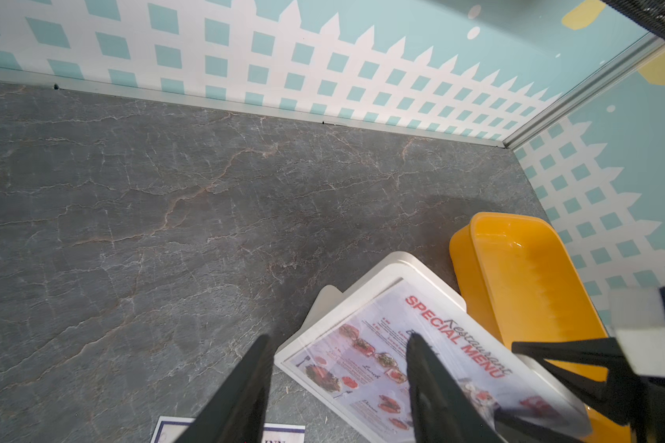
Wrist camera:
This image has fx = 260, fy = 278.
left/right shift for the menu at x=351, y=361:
0.5 inches to the right.
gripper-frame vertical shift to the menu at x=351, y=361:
4.6 inches down.
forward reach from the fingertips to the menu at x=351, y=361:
2.9 inches.
